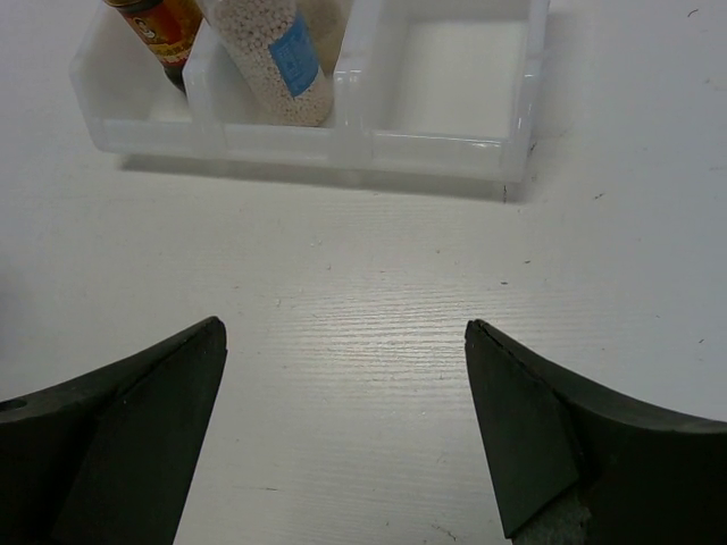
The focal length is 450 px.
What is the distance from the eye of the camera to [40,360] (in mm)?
365

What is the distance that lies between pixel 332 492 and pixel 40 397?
23.9 centimetres

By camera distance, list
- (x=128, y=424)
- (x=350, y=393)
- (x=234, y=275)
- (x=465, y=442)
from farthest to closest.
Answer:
(x=234, y=275) > (x=350, y=393) > (x=465, y=442) > (x=128, y=424)

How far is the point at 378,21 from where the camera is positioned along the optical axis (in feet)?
1.01

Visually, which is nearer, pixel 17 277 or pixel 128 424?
pixel 128 424

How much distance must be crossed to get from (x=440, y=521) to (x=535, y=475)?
20.6cm

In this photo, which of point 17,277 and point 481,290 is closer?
point 481,290

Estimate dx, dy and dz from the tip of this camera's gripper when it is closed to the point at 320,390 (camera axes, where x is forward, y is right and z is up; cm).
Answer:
(16.0, -2.4, -6.0)

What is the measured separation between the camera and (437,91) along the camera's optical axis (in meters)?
0.37

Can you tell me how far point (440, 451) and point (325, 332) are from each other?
0.11 metres

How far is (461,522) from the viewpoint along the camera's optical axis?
0.867ft

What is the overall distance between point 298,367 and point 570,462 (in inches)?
10.16

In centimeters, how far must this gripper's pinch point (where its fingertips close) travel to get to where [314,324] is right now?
18.0

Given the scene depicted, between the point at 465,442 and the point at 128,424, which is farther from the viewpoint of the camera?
the point at 465,442

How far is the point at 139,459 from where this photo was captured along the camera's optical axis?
0.09 meters

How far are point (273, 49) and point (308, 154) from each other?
0.245 ft

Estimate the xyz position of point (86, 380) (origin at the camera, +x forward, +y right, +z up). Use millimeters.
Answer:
(90, -57, -21)

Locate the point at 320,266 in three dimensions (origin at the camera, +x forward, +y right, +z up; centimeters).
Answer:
(34.0, -3.3, 1.0)

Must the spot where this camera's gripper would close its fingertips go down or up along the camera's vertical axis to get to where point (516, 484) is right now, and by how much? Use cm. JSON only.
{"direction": "down", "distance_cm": 3.1}

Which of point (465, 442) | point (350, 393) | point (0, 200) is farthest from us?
point (0, 200)

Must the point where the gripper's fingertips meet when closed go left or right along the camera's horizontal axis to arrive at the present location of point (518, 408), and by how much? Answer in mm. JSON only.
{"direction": "right", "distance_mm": 41}

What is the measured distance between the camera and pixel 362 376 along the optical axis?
0.31 metres

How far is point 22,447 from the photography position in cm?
6.0

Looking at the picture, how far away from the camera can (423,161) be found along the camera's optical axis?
0.31 meters

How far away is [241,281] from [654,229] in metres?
0.30

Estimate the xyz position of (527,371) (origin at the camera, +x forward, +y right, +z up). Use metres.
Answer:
(0.098, 0.036, -0.020)

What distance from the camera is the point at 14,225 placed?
0.42 metres
